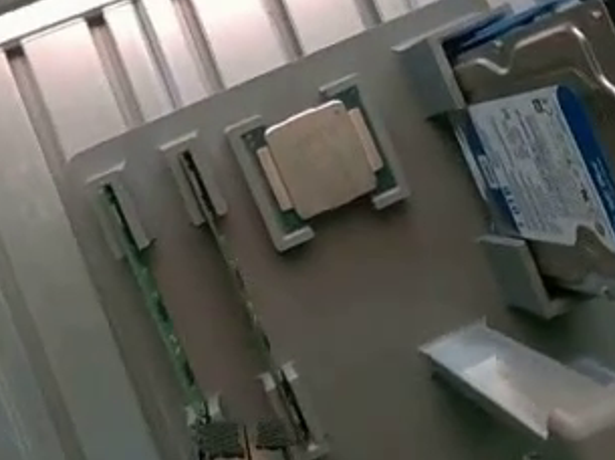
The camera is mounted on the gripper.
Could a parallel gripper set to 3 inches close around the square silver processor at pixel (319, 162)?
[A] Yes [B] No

A

